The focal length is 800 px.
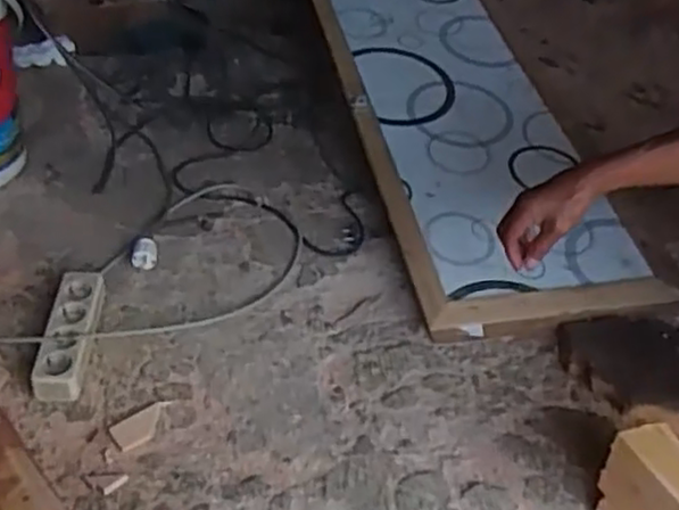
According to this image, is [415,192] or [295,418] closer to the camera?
[295,418]

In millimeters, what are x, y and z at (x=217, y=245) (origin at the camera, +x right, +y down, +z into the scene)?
(-191, -16, 1235)

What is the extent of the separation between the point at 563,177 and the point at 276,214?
52.5cm

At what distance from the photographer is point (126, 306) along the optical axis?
3.641 ft

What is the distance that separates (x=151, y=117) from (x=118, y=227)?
344 millimetres

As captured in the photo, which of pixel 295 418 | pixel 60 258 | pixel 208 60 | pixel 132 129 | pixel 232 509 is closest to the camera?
pixel 232 509

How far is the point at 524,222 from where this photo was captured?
94.0cm

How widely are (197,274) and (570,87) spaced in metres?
1.03

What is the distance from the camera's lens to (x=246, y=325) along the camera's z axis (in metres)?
1.11

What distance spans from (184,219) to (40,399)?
0.40 metres

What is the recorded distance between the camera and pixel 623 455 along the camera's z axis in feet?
2.85

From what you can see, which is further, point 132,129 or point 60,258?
point 132,129

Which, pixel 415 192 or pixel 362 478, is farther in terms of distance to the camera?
pixel 415 192

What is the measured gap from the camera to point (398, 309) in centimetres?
119.2

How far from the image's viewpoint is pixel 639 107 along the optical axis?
1.77 metres

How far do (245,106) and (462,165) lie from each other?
48.3cm

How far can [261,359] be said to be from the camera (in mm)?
1063

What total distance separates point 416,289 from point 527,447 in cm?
28.0

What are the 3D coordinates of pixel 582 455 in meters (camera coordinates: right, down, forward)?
(0.287, 0.237, 0.988)

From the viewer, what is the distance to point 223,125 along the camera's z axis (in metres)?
1.51

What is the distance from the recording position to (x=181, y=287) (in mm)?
1147

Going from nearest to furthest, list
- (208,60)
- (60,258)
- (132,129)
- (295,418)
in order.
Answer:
1. (295,418)
2. (60,258)
3. (132,129)
4. (208,60)

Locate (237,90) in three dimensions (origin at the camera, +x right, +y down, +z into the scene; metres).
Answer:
(-0.223, -0.357, 1.701)
